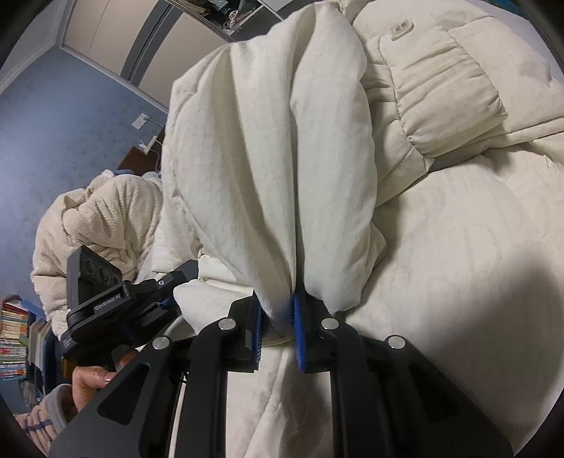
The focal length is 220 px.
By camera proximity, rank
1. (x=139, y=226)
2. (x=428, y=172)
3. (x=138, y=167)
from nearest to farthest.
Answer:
(x=428, y=172) → (x=139, y=226) → (x=138, y=167)

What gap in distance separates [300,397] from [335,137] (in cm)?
11.6

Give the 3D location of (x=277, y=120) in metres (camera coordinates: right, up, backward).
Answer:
(-0.001, 0.042, -0.077)

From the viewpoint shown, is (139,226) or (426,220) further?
(139,226)

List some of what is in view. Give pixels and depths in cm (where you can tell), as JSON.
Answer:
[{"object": "jacket", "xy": [264, 159], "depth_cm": 8.4}, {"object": "sleeve cuff", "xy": [447, 106]}]

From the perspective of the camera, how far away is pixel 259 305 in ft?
0.306

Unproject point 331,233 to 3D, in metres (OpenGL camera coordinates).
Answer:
(0.020, -0.002, -0.084)

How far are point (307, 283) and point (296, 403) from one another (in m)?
0.063

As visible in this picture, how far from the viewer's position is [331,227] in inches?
3.29

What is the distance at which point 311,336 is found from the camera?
0.072 meters

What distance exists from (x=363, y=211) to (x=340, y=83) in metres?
0.052

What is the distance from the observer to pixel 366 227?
82mm

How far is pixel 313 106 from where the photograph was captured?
0.238ft

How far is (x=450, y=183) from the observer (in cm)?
8.1

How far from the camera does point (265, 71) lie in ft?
0.240

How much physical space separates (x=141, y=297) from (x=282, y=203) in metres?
0.144

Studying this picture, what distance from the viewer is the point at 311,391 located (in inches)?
3.14

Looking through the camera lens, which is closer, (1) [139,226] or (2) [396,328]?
(2) [396,328]
